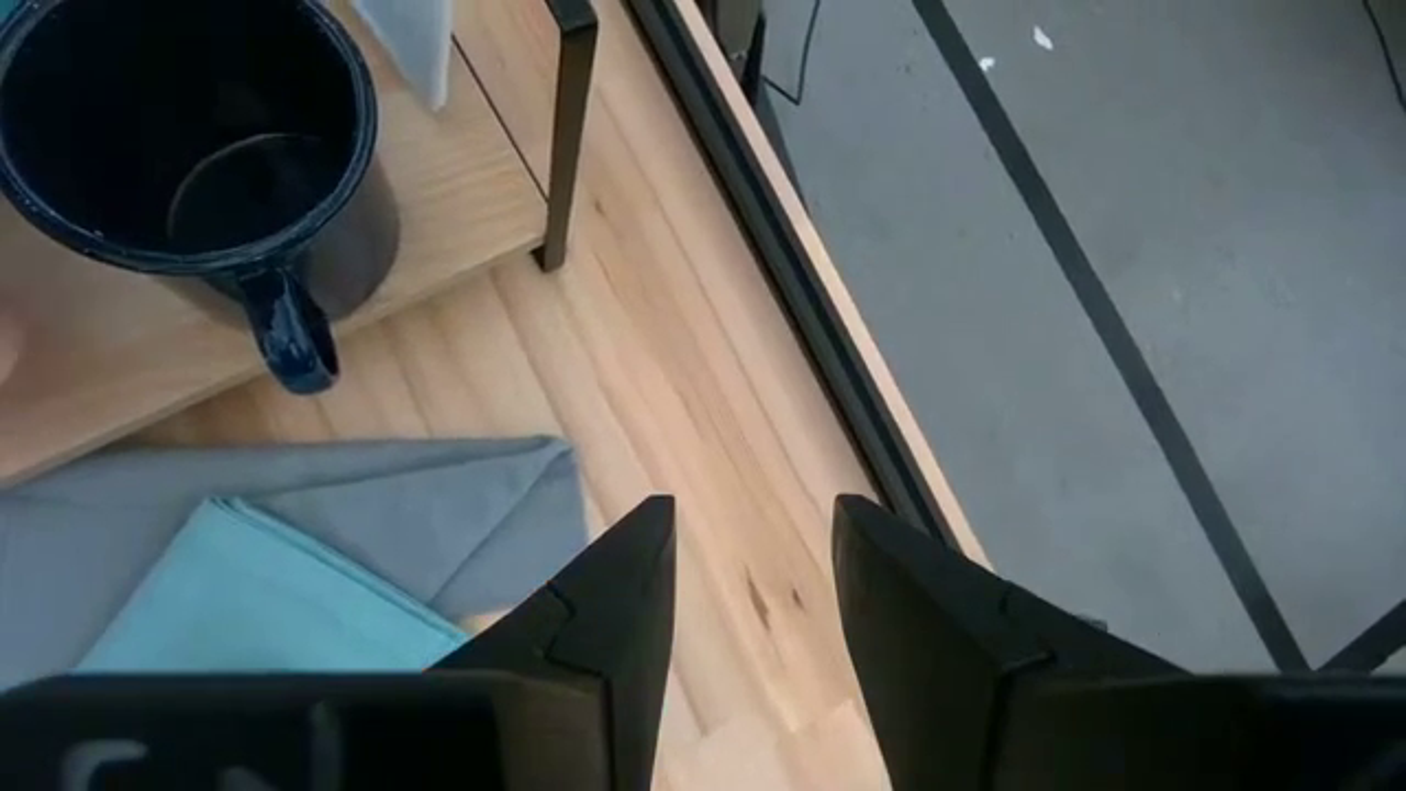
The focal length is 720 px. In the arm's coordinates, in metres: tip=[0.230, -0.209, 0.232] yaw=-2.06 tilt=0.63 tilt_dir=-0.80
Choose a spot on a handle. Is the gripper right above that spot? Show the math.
Handle: at (293, 339)
Going straight down, the gripper lands at: (608, 557)
Gap right in the image ≈ -0.112 m
Gap up in the image ≈ 0.064 m
Image right, in the arm's axes = (cos(yaw), sin(yaw)) = (cos(-2.06), sin(-2.06)) = (-0.470, -0.883)
Image up, in the arm's axes = (-sin(yaw), cos(yaw)) = (0.883, -0.470)
Move = gap right × image right + gap up × image up = -0.112 × (-0.470, -0.883) + 0.064 × (0.883, -0.470) = (0.109, 0.069) m
Target = tip + move = (0.230, -0.209) + (0.109, 0.069) = (0.339, -0.140) m
Distance to move = √(0.109² + 0.069²) = 0.129 m
Lined up (within 0.02 m)? 0.129 ≥ 0.02, so no
